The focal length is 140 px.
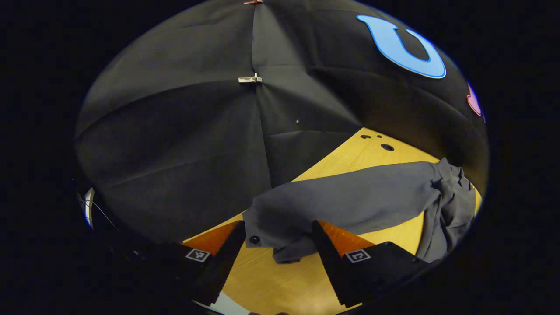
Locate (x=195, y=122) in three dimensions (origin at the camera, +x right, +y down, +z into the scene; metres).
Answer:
(-0.300, -0.153, 0.416)

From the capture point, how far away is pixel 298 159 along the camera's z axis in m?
0.66

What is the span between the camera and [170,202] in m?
0.44

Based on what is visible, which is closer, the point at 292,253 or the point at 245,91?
the point at 292,253

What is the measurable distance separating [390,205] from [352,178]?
4.33 inches

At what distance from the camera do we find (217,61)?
359mm

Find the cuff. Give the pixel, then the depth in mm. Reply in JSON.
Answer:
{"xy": [262, 229], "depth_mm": 187}

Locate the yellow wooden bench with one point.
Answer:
(280, 284)

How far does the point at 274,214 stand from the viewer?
0.681 feet

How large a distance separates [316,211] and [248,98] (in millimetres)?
521

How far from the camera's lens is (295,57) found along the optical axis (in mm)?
452

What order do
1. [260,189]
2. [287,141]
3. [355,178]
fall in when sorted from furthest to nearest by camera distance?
[260,189]
[287,141]
[355,178]

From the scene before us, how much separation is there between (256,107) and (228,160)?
0.28 metres

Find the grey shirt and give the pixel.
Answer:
(450, 214)

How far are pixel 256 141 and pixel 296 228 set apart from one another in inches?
19.31

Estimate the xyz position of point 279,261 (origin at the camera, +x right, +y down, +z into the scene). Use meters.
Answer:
(0.000, 0.159, 0.145)

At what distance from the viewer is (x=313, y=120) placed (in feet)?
1.88

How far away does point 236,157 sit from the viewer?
1.891ft

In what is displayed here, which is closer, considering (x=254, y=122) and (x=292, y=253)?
(x=292, y=253)

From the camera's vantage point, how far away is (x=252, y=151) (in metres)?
0.61
